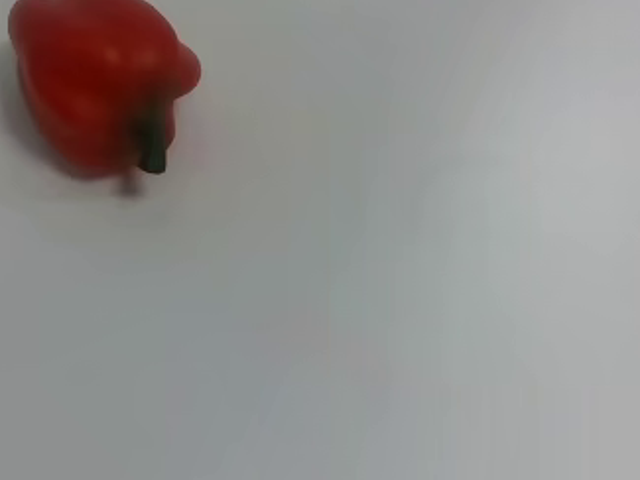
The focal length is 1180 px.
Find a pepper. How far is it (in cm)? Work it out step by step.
Position in the image: (105, 61)
Edges: (26, 102), (197, 60)
Apparent span = √((197 − 26)² + (102 − 60)²) = 176 px
Actual span ≈ 6.2 cm
Depth = focal length × actual span ÷ apparent span = 1180 × 6.2 ÷ 176 = 41.6 cm
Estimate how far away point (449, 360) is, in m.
0.39
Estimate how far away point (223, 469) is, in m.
0.36
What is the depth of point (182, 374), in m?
0.39
